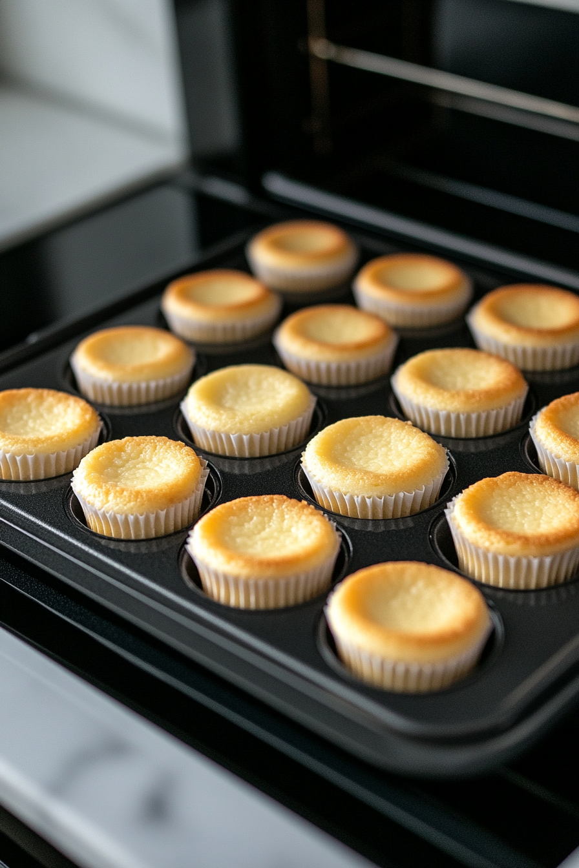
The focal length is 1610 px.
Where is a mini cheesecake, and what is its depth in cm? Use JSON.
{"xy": [407, 625], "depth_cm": 70.2}
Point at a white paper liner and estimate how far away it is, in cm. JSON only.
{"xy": [407, 670], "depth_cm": 67.8}
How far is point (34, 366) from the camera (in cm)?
90.9
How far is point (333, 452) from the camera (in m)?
0.810
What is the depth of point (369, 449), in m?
0.818
